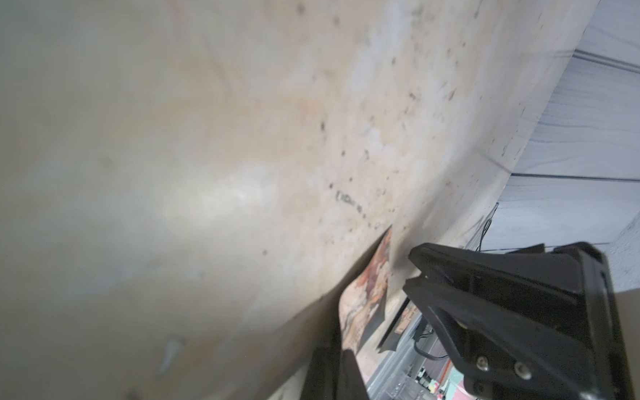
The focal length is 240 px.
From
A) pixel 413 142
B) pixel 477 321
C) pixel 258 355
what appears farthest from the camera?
pixel 477 321

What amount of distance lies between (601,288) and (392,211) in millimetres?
118

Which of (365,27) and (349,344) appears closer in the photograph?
(365,27)

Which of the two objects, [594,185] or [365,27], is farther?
[594,185]

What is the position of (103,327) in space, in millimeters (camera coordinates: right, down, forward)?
(-28, 16, 31)

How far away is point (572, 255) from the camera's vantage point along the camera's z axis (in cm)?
12.2

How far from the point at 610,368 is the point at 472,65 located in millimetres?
132

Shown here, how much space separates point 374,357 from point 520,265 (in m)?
0.131

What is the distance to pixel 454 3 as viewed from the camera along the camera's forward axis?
6.6 cm

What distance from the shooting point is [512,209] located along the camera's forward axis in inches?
22.13

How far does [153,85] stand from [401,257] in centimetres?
12.7

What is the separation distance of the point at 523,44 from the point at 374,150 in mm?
140

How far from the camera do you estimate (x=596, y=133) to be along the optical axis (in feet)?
1.440

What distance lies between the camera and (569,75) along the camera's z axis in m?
0.439

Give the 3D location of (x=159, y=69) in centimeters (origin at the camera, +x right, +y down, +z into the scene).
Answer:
(-1.7, -1.3, 2.7)

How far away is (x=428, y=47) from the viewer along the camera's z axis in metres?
0.065

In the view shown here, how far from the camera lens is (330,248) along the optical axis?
6.8 centimetres

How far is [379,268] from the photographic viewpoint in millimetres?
102

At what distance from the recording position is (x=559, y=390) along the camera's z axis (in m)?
0.094

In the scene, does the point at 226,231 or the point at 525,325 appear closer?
the point at 226,231

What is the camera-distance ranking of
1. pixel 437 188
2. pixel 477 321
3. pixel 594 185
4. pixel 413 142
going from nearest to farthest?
pixel 413 142 < pixel 477 321 < pixel 437 188 < pixel 594 185

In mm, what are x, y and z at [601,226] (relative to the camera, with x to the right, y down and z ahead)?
(567, 50, 471)

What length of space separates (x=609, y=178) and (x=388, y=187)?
0.635 meters
